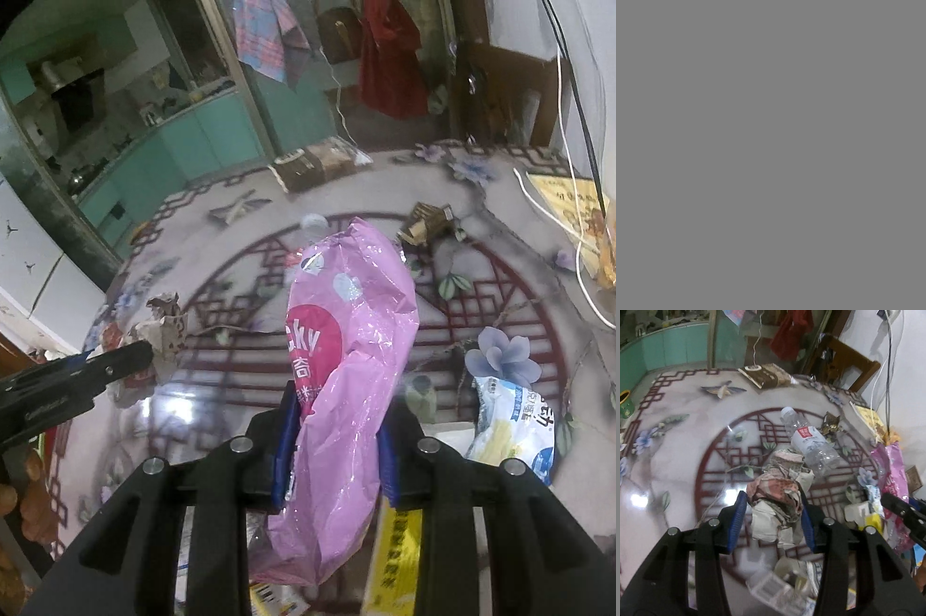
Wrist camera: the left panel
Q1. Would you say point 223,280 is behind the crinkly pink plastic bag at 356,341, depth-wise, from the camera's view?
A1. yes

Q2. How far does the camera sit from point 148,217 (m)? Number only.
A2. 2.101

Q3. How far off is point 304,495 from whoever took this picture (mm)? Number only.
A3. 79

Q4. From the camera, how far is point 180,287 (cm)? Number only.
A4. 39.1

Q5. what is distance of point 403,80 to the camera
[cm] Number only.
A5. 62.9

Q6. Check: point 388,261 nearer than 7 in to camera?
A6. yes

